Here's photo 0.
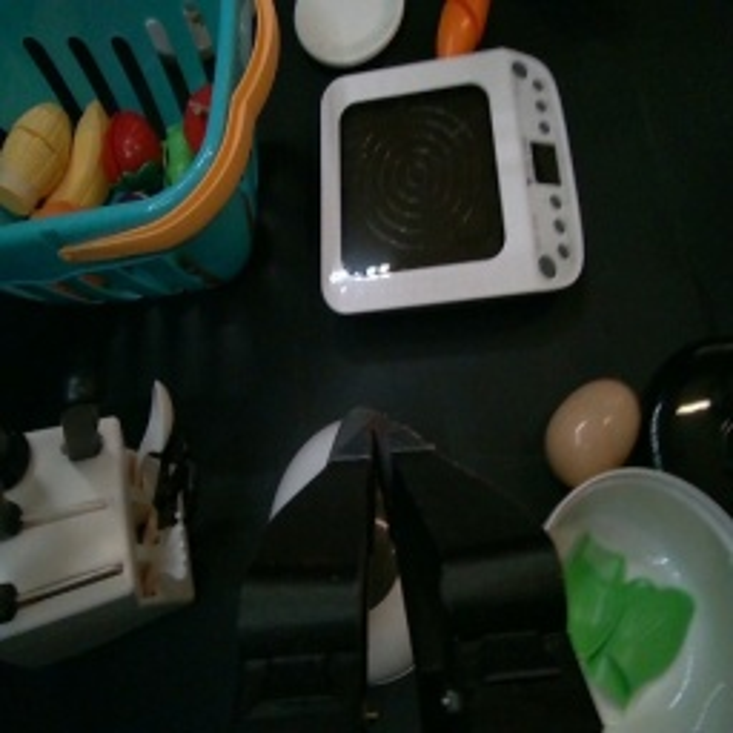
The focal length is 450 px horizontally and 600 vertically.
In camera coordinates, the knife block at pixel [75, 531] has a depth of 20.7cm.
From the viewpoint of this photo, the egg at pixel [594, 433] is 26.3cm away.
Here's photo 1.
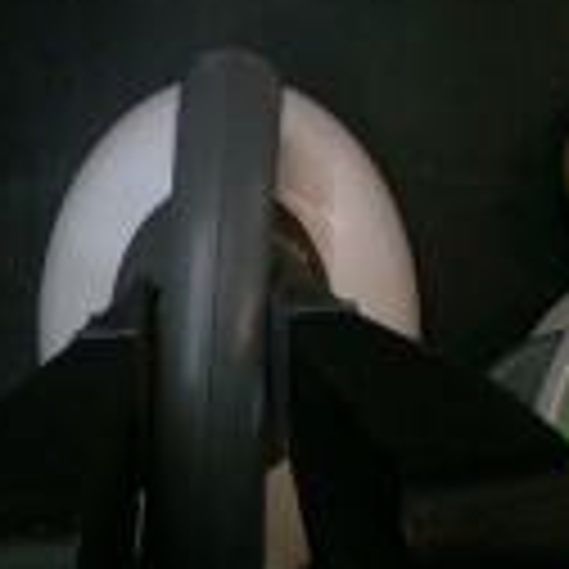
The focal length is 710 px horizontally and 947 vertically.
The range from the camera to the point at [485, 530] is 7.7cm.
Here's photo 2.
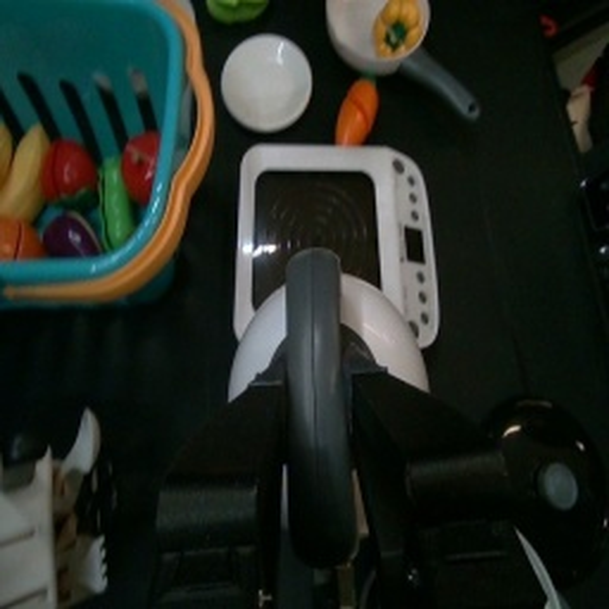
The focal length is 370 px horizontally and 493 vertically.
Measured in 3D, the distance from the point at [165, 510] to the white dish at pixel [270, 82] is 40.0cm.
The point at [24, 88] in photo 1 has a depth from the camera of 24.6cm.
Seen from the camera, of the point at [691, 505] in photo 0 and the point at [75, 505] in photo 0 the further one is the point at [691, 505] in photo 0.
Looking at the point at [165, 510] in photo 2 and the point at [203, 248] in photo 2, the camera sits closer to the point at [165, 510] in photo 2.
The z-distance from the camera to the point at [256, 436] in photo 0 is 32.6cm.
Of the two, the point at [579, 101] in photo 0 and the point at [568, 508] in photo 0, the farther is the point at [579, 101] in photo 0.
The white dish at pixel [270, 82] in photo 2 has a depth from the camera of 40.8cm.
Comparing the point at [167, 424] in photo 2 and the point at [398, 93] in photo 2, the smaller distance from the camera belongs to the point at [167, 424] in photo 2.
